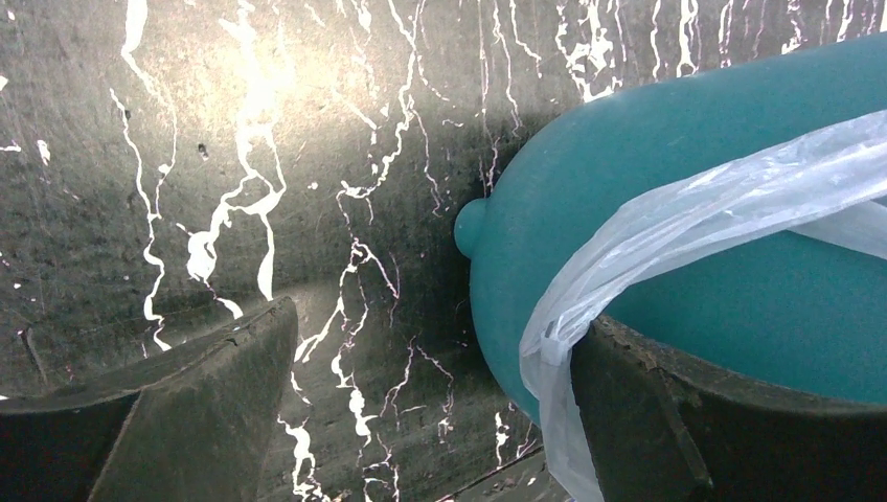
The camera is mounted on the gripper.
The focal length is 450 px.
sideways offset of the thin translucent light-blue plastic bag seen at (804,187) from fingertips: 9.0 cm right
